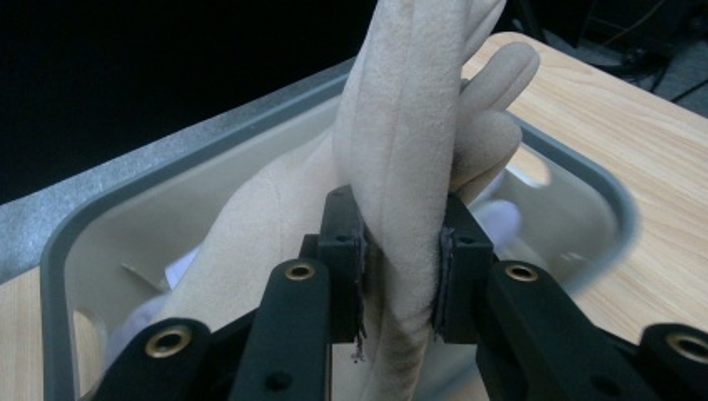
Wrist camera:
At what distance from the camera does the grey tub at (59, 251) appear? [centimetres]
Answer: approx. 19.7 centimetres
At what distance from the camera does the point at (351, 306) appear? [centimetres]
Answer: approx. 7.9 centimetres
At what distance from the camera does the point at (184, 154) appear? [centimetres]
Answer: approx. 23.1 centimetres
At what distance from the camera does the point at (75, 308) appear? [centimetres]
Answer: approx. 18.7 centimetres
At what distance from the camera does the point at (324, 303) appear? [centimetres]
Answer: approx. 6.2 centimetres
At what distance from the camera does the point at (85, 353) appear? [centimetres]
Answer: approx. 18.6 centimetres
